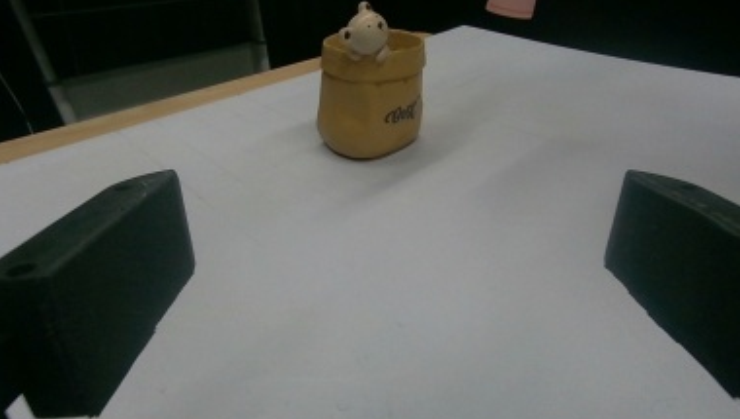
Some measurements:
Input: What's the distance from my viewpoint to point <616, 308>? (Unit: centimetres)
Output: 20.1 cm
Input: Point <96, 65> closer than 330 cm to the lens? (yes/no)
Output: yes
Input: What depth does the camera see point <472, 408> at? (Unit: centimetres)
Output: 16.2 cm
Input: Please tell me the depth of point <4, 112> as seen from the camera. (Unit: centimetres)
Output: 134.0 cm
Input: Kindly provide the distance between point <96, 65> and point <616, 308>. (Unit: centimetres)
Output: 173.4 cm
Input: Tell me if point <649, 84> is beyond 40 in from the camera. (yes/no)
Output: no
